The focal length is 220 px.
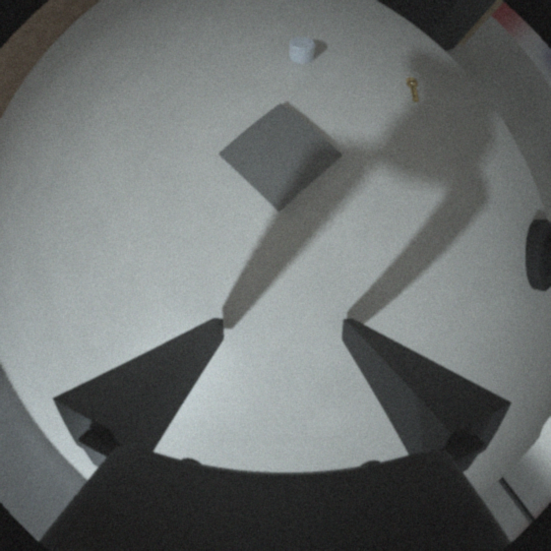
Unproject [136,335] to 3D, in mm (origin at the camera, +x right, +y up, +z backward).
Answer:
(-124, -53, -166)

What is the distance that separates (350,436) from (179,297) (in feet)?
0.673

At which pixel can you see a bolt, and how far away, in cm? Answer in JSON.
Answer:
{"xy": [412, 86], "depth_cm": 12.0}

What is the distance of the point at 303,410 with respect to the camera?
6.57 inches

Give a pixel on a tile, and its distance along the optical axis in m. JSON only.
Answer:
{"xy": [279, 155], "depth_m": 0.138}

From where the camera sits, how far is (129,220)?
15.4 cm

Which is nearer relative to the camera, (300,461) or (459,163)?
(459,163)

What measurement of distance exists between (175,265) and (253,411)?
140 millimetres

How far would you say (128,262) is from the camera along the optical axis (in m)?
0.158

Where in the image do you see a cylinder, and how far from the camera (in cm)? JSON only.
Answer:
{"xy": [301, 49], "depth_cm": 11.2}

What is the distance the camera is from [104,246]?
0.158 meters

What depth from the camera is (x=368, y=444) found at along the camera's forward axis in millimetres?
171

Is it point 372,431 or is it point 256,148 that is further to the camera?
point 372,431

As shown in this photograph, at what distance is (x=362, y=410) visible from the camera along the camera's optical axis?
0.542 feet

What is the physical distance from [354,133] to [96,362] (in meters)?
0.330

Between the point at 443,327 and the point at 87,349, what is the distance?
0.359 metres

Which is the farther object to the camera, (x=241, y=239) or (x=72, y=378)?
(x=72, y=378)

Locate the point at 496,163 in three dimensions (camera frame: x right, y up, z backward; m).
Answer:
(0.236, 0.119, -0.129)

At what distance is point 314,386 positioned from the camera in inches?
6.43

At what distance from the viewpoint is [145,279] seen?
159mm
